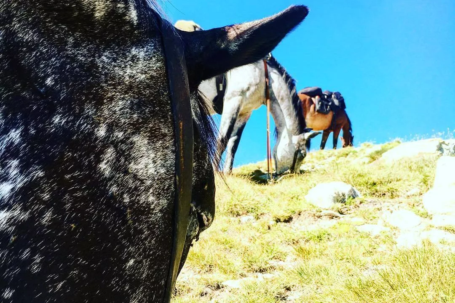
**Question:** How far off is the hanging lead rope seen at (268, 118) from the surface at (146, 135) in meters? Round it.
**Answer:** 3.2 metres.

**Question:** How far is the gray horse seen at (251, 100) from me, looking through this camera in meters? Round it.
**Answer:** 4.9 metres.

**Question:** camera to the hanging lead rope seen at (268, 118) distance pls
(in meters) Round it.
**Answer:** 4.9 metres.

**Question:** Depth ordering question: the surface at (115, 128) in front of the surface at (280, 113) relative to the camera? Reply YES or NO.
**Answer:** YES.

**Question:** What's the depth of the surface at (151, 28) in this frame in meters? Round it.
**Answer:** 1.8 metres.

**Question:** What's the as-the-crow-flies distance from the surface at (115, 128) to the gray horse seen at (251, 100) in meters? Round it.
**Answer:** 3.2 metres.

